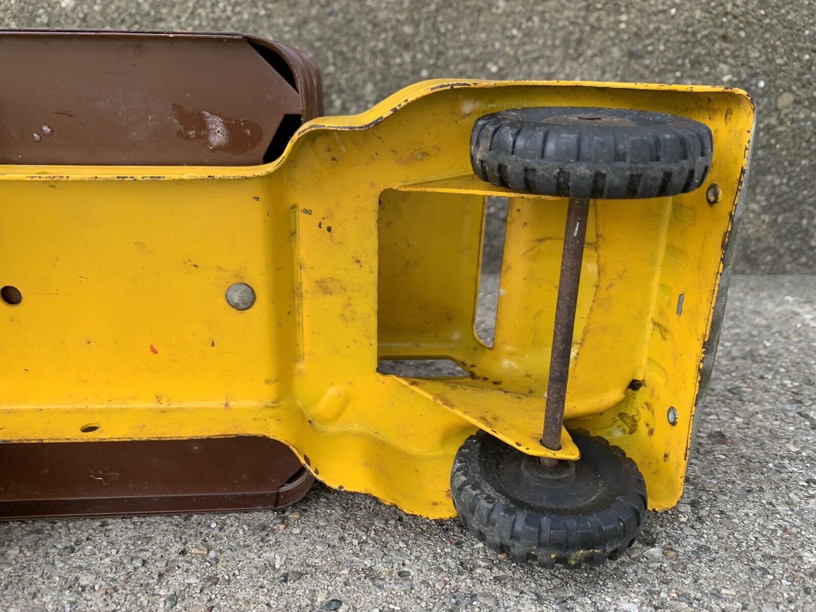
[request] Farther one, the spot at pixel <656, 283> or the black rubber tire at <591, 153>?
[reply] spot at pixel <656, 283>
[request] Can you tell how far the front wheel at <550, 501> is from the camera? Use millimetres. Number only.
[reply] 195
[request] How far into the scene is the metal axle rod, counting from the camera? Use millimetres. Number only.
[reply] 190
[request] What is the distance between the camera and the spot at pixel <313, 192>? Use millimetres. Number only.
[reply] 199
